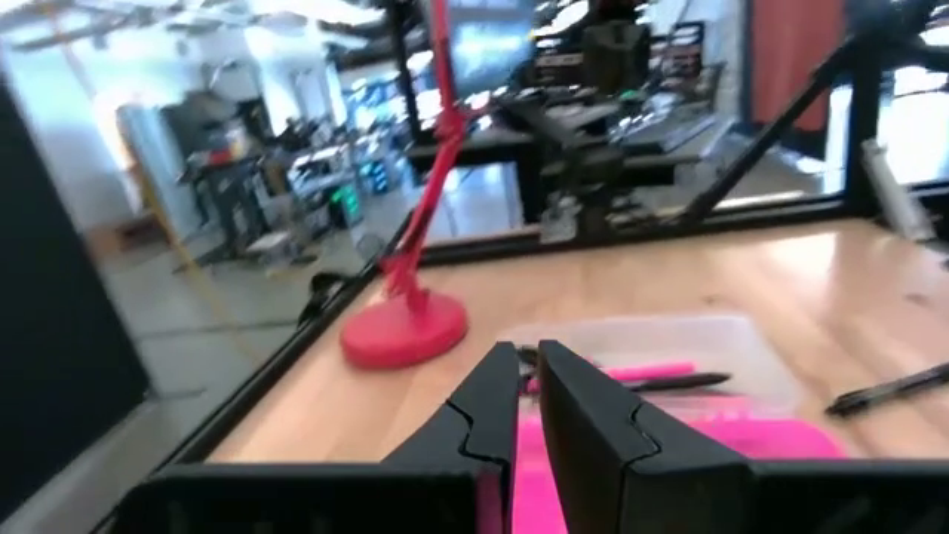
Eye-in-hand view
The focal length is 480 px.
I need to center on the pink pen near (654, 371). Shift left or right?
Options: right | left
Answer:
right
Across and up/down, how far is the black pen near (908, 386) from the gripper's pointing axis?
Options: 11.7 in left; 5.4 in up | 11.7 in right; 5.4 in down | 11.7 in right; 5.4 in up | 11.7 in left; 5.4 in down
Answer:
11.7 in right; 5.4 in down
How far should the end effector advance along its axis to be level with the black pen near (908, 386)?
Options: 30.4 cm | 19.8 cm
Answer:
19.8 cm
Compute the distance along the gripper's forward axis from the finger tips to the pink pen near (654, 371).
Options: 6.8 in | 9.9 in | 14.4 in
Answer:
9.9 in
